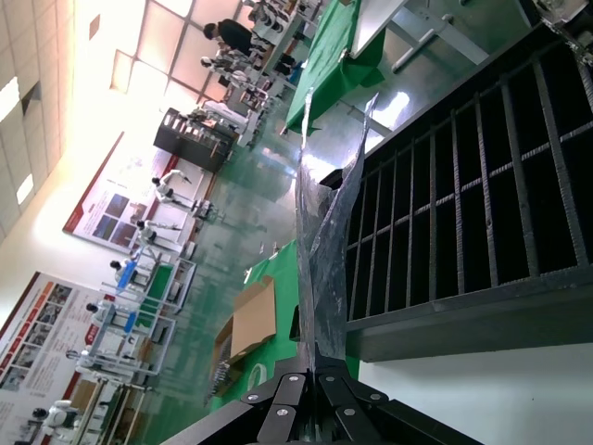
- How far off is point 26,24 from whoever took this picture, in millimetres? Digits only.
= 4600
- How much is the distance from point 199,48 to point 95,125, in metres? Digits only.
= 2.705
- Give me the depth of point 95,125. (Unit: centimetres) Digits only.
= 742.1
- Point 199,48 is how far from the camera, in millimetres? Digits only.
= 6801
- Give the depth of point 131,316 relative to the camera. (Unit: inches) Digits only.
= 230.3
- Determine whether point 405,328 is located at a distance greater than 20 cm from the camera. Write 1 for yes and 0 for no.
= 1
